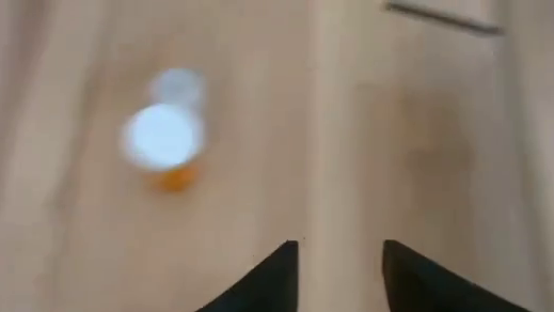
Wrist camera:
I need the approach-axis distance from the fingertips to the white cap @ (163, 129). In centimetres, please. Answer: Approximately 12.8 cm
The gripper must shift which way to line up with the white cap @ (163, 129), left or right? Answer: Left
